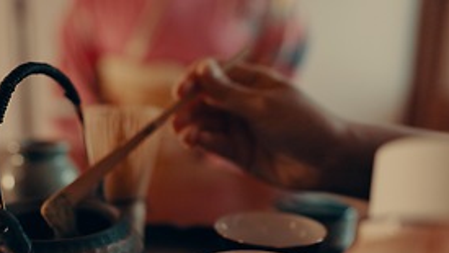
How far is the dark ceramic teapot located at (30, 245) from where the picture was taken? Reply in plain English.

The dark ceramic teapot located at (30, 245) has a depth from the camera of 45.5 centimeters.

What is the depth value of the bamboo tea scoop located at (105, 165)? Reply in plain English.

The bamboo tea scoop located at (105, 165) appears at a camera distance of 56.5 centimeters.

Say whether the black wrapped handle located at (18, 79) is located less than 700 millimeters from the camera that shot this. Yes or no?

Yes.

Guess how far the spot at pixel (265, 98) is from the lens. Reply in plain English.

The depth of the spot at pixel (265, 98) is 70.3 centimeters.

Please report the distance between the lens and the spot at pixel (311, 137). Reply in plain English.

The distance from the camera to the spot at pixel (311, 137) is 71.3 centimeters.

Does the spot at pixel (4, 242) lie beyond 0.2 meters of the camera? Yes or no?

Yes.

